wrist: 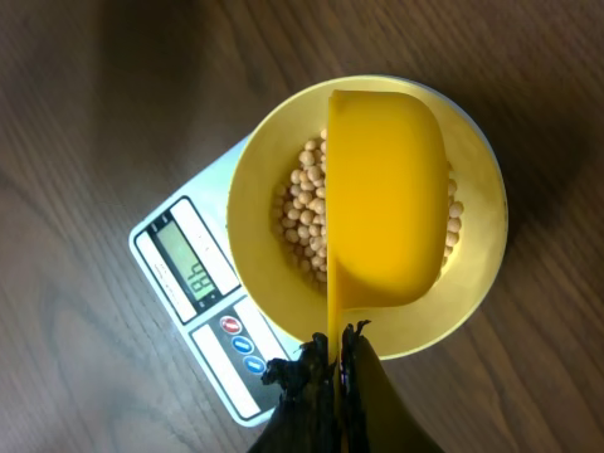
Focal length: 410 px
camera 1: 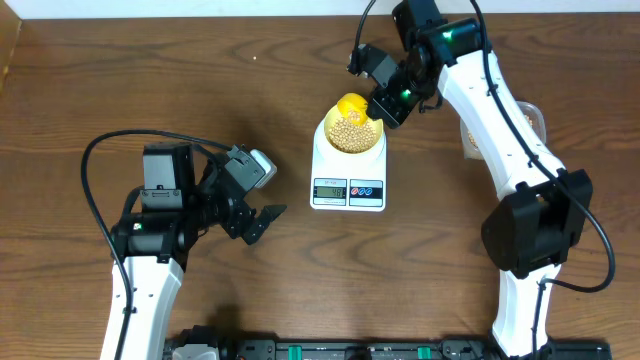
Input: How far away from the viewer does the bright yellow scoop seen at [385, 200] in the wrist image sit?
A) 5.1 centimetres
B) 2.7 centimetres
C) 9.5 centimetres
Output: C) 9.5 centimetres
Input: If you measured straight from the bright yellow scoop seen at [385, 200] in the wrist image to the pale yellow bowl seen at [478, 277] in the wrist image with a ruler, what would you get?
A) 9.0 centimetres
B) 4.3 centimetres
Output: A) 9.0 centimetres
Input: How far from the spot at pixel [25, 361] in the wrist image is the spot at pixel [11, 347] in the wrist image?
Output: 1.6 centimetres
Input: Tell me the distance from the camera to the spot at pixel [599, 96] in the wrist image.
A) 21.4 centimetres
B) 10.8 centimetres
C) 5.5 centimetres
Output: A) 21.4 centimetres
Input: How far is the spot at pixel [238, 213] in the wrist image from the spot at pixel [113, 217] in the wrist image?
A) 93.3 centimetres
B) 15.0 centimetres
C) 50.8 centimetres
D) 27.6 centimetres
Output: B) 15.0 centimetres
